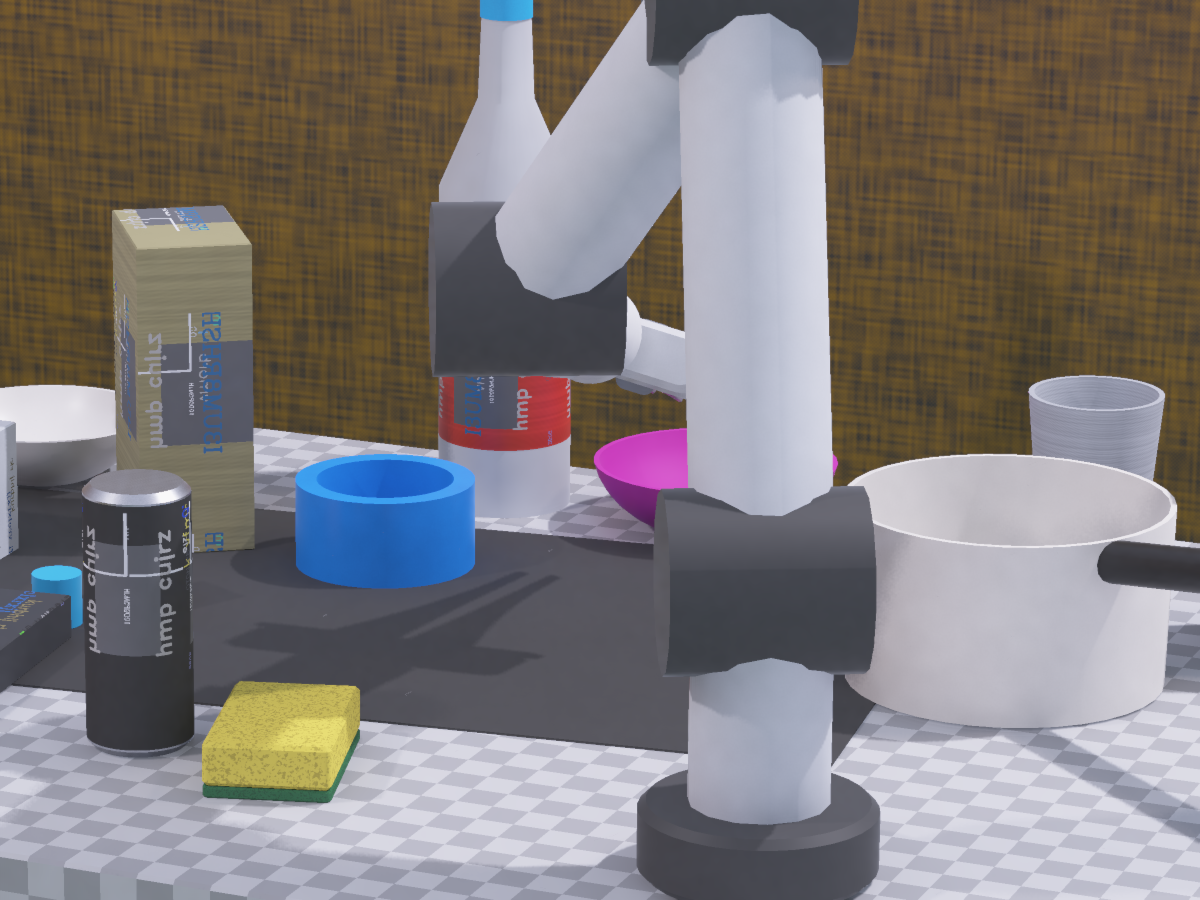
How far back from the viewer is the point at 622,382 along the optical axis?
251.9cm

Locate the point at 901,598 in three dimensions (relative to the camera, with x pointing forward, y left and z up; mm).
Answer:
(2429, -151, -74)

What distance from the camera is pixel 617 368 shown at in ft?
7.730

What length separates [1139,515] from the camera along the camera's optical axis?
8.269 feet

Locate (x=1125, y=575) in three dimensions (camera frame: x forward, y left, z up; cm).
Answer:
(239.2, -25.9, -6.2)

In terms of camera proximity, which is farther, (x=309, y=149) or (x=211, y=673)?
(x=309, y=149)

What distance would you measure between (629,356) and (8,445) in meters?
0.401

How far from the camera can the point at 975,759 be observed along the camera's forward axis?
7.815ft

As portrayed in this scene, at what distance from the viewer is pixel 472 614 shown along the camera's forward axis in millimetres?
2595

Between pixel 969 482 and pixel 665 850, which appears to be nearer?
pixel 665 850

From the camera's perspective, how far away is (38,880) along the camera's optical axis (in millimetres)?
2239

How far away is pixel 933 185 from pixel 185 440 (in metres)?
0.602

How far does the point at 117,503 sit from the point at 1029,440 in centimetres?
89.7

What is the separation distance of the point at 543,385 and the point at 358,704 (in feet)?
1.355

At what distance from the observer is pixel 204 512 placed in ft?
8.831

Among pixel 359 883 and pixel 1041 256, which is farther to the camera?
pixel 1041 256

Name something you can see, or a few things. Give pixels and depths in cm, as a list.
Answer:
- pot [1020,601]: 240.4 cm
- box [187,361]: 266.6 cm

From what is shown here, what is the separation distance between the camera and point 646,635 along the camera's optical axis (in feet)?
8.409
